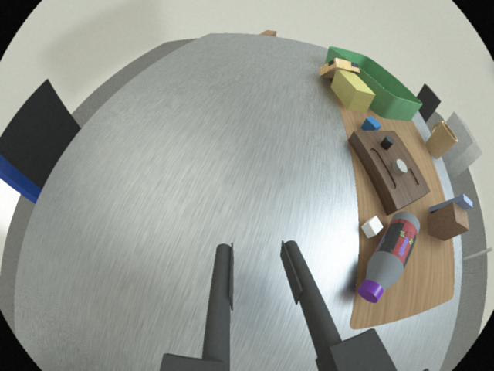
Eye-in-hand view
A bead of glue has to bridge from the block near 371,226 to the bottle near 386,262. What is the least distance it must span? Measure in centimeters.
0.8 cm
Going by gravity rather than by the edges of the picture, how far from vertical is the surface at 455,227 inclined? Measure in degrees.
0 degrees
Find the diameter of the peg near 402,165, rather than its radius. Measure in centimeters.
2.6 cm
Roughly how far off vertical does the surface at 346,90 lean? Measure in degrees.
0 degrees
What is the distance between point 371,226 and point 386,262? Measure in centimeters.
5.4 cm
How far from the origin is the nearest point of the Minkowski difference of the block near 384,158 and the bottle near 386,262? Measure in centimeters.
0.5 cm
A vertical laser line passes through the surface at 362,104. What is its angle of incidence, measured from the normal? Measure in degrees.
90 degrees
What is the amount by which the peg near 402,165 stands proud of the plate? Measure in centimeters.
1.3 cm
